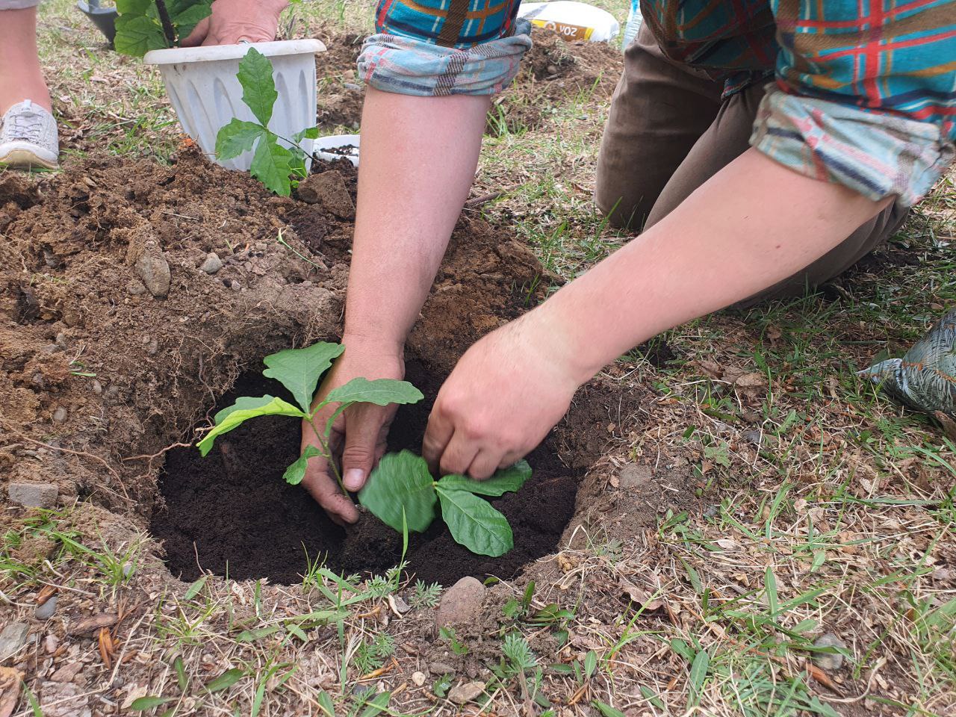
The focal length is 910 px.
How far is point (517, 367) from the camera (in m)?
0.834
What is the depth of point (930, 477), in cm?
94.8
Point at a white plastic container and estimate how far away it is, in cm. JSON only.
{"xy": [222, 92], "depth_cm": 126.3}
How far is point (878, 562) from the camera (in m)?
0.879
